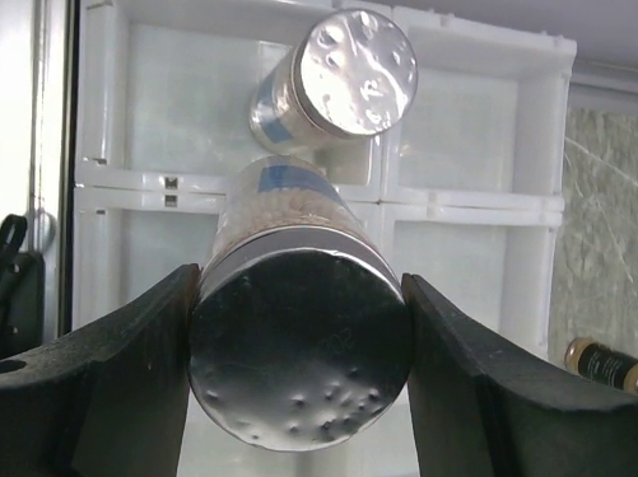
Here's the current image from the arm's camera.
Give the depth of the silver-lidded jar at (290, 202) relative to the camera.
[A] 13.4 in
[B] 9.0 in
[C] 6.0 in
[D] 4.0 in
[C] 6.0 in
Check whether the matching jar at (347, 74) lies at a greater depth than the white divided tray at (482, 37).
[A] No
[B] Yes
[A] No
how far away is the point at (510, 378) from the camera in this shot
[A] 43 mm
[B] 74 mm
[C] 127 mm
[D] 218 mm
[B] 74 mm
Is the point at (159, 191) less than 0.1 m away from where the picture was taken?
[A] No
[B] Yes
[A] No
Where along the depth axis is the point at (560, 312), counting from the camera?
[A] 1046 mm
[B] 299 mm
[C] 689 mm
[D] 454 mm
[D] 454 mm
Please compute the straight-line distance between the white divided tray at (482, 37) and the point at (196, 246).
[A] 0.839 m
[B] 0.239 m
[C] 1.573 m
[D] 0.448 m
[B] 0.239 m
